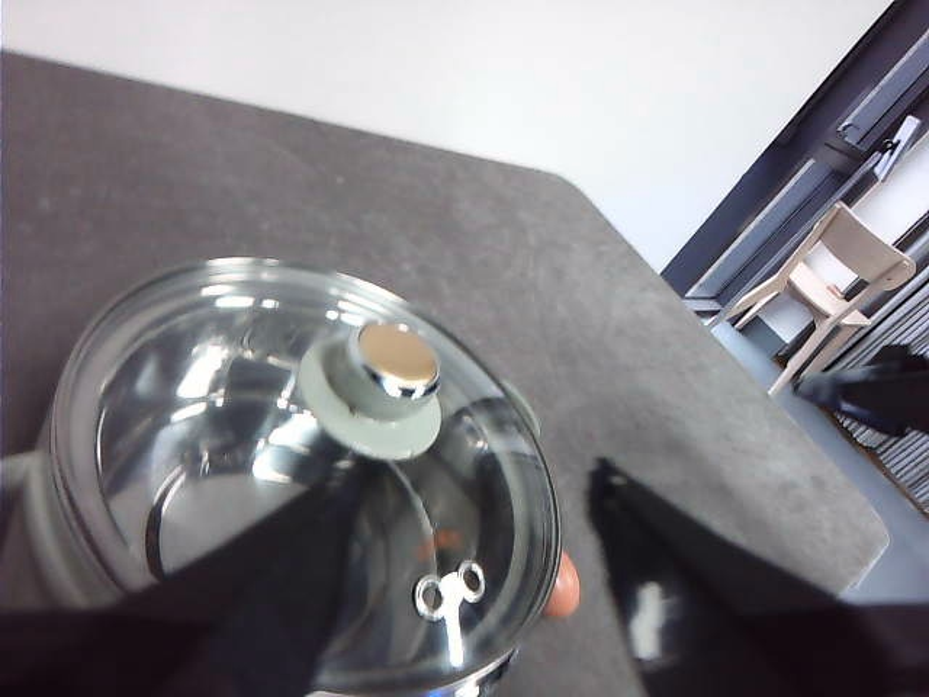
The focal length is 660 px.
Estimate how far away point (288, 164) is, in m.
0.72
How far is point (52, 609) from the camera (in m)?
0.24
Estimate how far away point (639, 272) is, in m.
1.04
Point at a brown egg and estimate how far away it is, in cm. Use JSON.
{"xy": [566, 594], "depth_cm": 45.2}
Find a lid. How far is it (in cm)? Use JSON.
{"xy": [237, 378], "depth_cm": 36.7}
